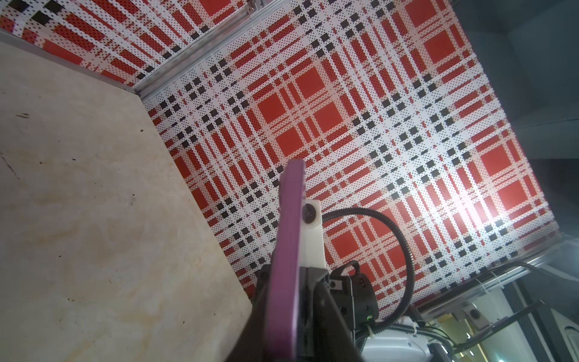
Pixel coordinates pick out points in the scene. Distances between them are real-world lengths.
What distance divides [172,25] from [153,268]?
0.56m

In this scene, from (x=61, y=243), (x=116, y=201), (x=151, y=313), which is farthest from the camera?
(x=116, y=201)

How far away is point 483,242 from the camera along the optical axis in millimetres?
632

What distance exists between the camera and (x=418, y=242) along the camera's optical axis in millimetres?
645

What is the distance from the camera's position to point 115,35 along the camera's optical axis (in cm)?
48.9

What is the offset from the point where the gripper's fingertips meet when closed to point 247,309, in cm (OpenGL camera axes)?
(-13.4, -30.0, -49.5)

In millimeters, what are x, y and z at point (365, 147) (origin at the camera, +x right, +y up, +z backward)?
(223, 92, -633)

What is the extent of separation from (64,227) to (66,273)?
0.06 m

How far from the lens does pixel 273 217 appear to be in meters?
0.67

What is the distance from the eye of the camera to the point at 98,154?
0.40m

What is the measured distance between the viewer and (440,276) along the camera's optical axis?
0.65 meters

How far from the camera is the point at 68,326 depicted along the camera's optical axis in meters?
0.25

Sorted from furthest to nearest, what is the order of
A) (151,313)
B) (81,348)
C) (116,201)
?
(116,201) > (151,313) > (81,348)

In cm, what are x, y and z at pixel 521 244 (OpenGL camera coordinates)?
(70.2, -18.8, -62.6)

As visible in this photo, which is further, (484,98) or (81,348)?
(484,98)

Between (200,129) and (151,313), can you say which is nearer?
(151,313)

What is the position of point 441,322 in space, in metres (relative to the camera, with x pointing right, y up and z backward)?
(0.473, -0.428, -0.651)

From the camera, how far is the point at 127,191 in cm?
41.6

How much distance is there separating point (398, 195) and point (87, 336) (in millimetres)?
717

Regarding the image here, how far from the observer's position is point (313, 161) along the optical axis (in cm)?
64.8

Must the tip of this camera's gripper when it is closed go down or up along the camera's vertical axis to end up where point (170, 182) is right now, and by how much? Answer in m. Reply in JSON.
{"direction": "up", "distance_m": 0.042}

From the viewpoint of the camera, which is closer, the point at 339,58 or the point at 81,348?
the point at 81,348

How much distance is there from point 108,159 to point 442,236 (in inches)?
35.31

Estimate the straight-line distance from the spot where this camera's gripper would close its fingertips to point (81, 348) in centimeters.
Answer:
34.0

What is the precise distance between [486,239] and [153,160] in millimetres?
993

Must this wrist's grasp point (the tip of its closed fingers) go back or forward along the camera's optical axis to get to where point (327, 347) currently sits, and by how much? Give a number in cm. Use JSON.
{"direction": "back", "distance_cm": 2.9}

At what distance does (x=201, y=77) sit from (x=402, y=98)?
631mm
